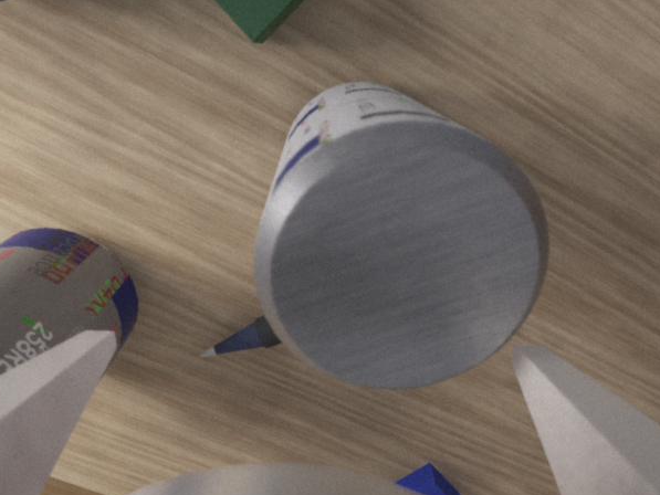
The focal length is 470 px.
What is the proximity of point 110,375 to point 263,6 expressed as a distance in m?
0.20

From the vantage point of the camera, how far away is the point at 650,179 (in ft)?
0.73

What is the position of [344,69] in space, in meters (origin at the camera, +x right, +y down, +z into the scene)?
(0.006, -0.076, 0.200)

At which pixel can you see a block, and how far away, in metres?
(433,487), 0.275 metres

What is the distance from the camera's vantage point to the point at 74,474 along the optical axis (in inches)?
11.23

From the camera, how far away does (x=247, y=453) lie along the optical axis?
283 millimetres

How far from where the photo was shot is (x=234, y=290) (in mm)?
240

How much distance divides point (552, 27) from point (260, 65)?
0.12 m

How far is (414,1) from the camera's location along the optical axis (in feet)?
0.62

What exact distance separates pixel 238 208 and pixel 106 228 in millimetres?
64

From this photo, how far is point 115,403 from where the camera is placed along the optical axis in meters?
0.27

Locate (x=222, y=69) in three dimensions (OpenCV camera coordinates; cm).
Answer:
(-4.5, -7.5, 19.8)

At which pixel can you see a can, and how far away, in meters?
[396, 242], 0.099 meters

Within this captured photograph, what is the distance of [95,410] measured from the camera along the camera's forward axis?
267 mm

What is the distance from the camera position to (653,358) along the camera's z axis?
26.3 cm
